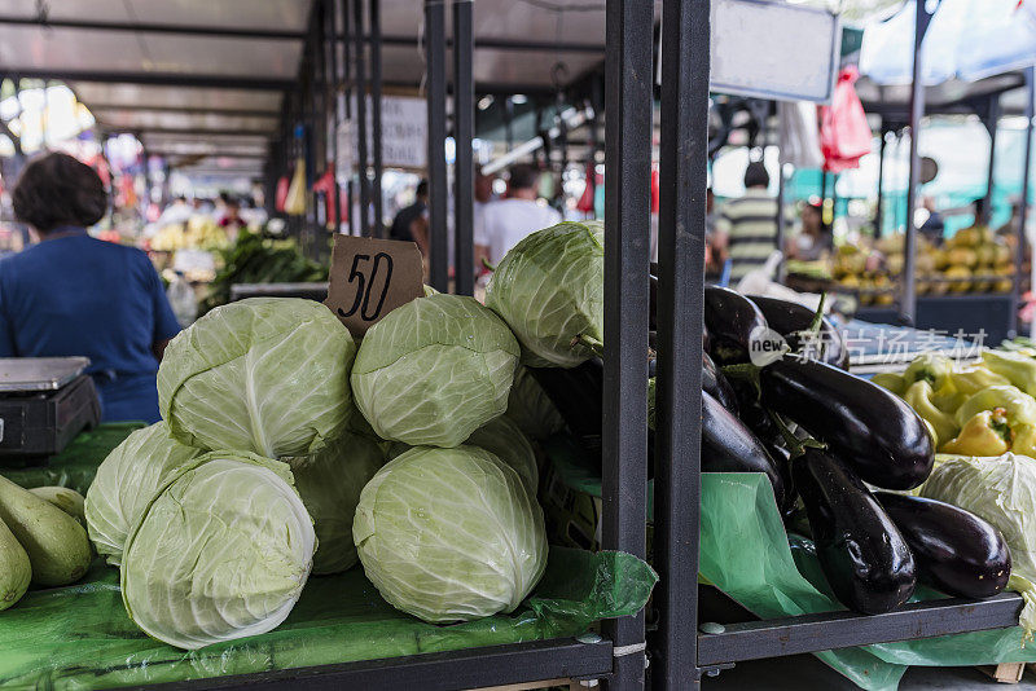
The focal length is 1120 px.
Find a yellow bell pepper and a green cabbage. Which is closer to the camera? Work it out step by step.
Yellow bell pepper: at (982, 435), depth ≈ 142.9 cm
Green cabbage: at (259, 378), depth ≈ 111.0 cm
Compare the depths: 111.0 < 142.9
Closer to the camera: green cabbage
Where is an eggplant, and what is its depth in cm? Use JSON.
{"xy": [852, 421], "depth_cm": 117.4}
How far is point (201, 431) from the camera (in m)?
1.133
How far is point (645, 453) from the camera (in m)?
1.068
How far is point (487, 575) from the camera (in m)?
1.066
